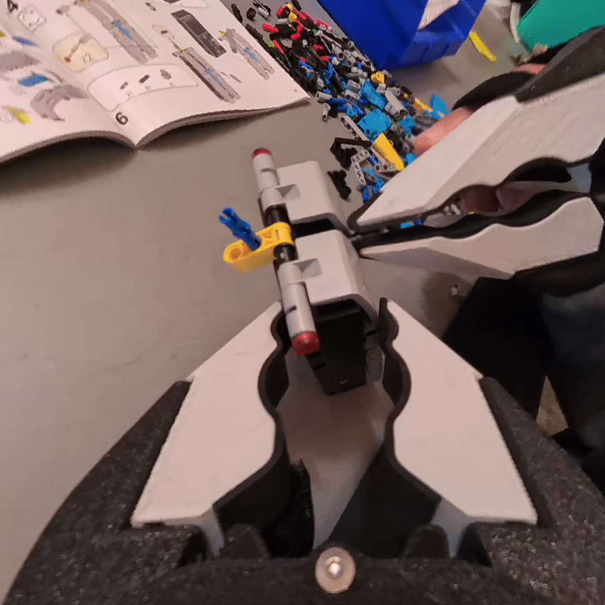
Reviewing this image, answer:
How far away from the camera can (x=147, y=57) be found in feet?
0.840

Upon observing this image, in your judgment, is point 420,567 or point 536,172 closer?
point 420,567

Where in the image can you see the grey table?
(50, 325)

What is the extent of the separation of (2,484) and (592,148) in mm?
240

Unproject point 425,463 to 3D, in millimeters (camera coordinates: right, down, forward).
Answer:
(24, 32, 67)

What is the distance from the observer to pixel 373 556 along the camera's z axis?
0.510 feet

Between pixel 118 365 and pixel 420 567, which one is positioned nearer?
pixel 420 567

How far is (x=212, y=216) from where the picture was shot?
236 millimetres

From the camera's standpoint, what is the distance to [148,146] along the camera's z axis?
240 mm

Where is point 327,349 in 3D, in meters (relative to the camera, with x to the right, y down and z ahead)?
(0.010, 0.018, 0.135)

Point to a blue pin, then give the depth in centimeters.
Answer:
[236,225], 11.3 centimeters

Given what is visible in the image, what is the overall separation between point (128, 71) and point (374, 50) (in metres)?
0.322

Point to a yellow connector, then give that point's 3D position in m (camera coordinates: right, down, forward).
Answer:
(257, 253), at (-0.014, -0.015, 0.119)

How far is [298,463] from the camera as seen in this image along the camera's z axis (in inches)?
7.02

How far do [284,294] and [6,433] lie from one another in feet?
0.389

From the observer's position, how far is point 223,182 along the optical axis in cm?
25.4

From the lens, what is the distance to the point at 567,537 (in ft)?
0.168

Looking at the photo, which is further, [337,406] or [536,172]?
[337,406]

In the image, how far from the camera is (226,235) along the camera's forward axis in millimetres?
233

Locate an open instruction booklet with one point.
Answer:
(74,46)

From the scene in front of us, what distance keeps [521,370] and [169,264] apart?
0.881ft

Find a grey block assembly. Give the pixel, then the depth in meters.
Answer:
(324, 255), 0.114 meters
